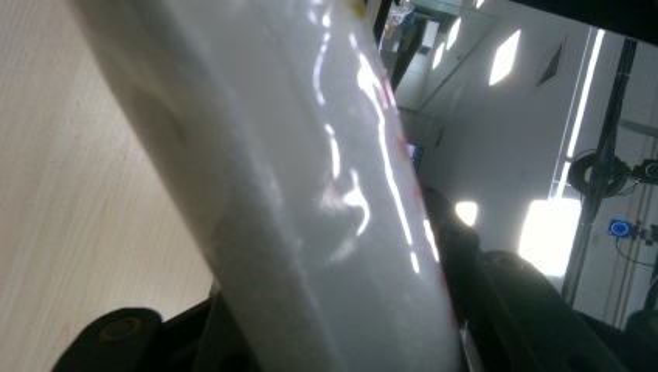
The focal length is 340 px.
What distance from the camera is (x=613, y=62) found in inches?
32.76

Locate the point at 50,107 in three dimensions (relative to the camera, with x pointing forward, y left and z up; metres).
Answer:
(0.186, 0.154, 0.044)

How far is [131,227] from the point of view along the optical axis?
0.969 ft

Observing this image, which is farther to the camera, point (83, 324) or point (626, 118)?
point (626, 118)

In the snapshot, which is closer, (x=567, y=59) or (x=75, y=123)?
(x=75, y=123)

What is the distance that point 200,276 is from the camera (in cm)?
51.6

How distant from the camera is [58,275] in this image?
22.9cm

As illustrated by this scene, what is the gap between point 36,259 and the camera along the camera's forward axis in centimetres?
20.8

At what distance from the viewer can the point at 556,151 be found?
1024 millimetres

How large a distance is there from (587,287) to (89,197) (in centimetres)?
114.2

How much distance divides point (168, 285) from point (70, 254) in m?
0.19

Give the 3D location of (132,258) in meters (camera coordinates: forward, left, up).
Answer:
(0.313, 0.182, -0.066)

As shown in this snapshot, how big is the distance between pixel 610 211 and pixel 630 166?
0.388 ft

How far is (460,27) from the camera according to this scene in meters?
1.53

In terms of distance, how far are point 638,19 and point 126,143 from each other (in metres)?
0.94

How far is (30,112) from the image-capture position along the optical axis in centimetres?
17.6

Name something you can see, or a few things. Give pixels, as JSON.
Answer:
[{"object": "bag", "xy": [311, 202]}]

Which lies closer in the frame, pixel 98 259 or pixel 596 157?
pixel 98 259
